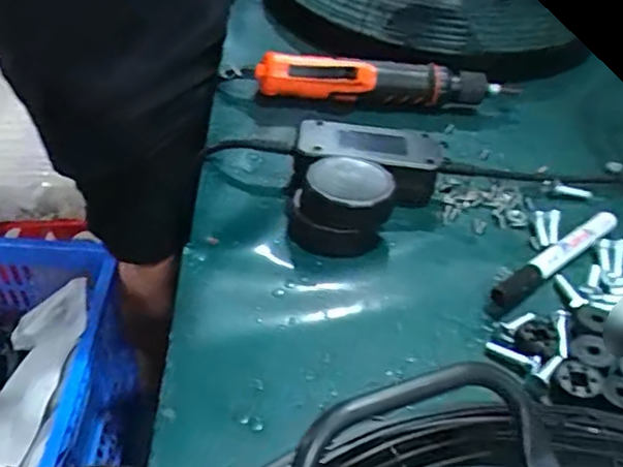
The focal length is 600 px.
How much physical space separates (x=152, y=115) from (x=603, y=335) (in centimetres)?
46.3

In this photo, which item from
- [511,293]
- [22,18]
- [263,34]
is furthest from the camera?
[263,34]

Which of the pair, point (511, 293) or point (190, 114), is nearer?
point (511, 293)

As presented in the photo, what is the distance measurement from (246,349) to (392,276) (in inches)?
4.88

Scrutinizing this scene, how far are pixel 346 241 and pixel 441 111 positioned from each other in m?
0.271

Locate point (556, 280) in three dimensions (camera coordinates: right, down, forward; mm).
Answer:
(176, 34, 430)

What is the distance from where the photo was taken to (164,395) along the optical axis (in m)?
0.345

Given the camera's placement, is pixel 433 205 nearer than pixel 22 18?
Yes

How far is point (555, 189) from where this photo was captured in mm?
520

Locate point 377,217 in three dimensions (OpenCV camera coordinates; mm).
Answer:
(47, -11, 424)

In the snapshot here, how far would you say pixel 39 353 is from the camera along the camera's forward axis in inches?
31.33

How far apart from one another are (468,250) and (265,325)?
0.173 meters

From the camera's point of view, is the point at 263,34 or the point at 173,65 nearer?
the point at 173,65

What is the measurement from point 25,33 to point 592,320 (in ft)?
1.822

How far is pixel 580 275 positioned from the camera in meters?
0.445

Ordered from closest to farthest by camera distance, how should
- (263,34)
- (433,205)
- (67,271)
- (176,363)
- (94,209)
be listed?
(176,363), (433,205), (94,209), (263,34), (67,271)

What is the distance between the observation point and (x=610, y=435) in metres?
0.313

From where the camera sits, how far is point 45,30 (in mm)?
581

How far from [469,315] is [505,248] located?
8.7cm

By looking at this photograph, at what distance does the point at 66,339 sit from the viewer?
80.0 centimetres

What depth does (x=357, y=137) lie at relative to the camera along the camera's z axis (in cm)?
50.4

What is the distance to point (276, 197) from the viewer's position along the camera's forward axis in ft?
1.607

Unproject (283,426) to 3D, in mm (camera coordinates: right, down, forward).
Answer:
(-16, 110, 341)
